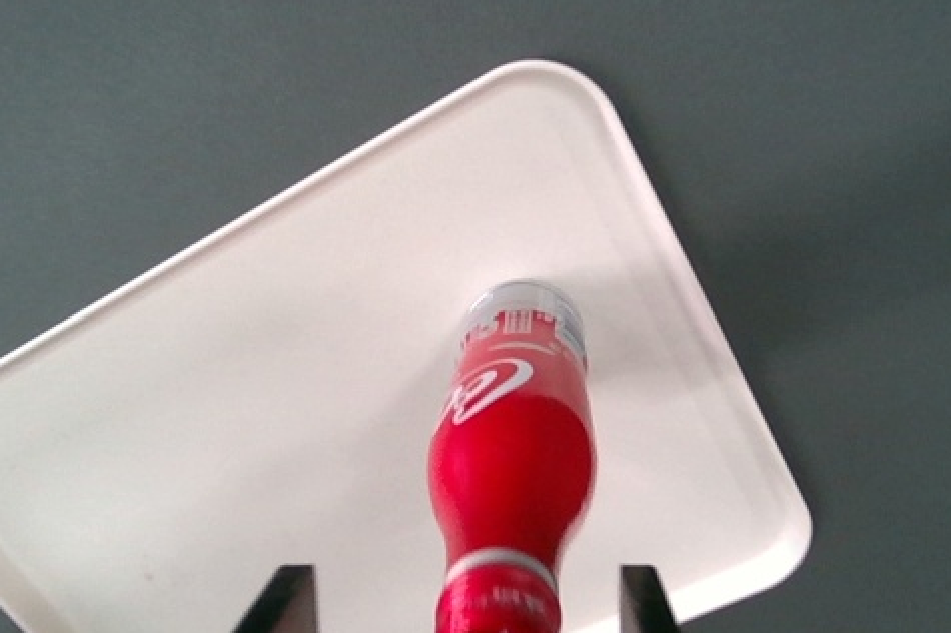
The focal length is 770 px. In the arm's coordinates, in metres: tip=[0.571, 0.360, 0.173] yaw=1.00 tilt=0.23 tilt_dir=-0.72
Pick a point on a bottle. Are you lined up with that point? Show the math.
Bottle: pixel (511, 447)
Spot straight below the gripper: (457, 598)
Offset right in the image ≈ 0.010 m
Offset up in the image ≈ 0.012 m
Image right, in the arm's axes = (cos(yaw), sin(yaw)) = (cos(1.00), sin(1.00)) = (0.540, 0.841)
Image up, in the arm's axes = (-sin(yaw), cos(yaw)) = (-0.841, 0.540)
Move = offset right × image right + offset up × image up = 0.010 × (0.540, 0.841) + 0.012 × (-0.841, 0.540) = (-0.005, 0.015) m
Target = tip + move = (0.571, 0.360) + (-0.005, 0.015) = (0.566, 0.375) m
Length of the move = √((-0.005)² + 0.015²) = 0.016 m
Lined up (within 0.02 m)? 0.016 < 0.02, so yes
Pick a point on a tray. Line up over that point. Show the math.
Tray: pixel (223, 423)
Spot straight below the gripper: (457, 598)
Offset right in the image ≈ -0.121 m
Offset up in the image ≈ -0.048 m (measured in the arm's xy plane; from this camera angle, the point appears above the landing spot)
Image right, in the arm's axes = (cos(yaw), sin(yaw)) = (cos(1.00), sin(1.00)) = (0.540, 0.841)
Image up, in the arm's axes = (-sin(yaw), cos(yaw)) = (-0.841, 0.540)
Move = offset right × image right + offset up × image up = -0.121 × (0.540, 0.841) + (-0.048) × (-0.841, 0.540) = (-0.025, -0.128) m
Target = tip + move = (0.571, 0.360) + (-0.025, -0.128) = (0.546, 0.232) m
Length of the move = √((-0.025)² + (-0.128)²) = 0.130 m
Lined up to begin with (within 0.02 m)? 0.130 ≥ 0.02, so no
